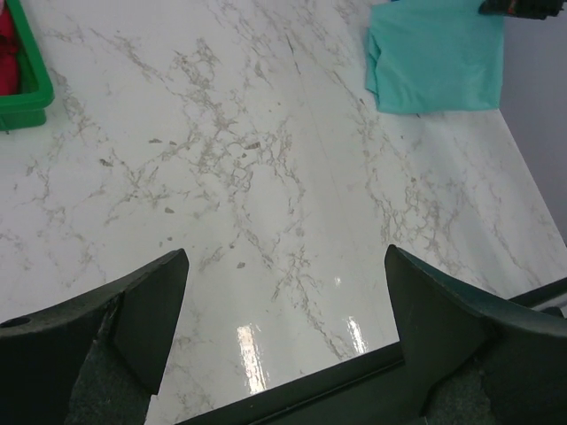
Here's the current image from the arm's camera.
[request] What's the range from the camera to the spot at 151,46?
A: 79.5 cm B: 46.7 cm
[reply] B
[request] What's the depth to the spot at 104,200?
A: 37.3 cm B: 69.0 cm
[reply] A
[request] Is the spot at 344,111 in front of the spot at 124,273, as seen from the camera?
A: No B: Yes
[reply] A
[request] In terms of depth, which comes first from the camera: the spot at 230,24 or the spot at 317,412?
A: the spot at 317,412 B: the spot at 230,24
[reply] A
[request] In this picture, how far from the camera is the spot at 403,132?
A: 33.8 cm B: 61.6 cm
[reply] B
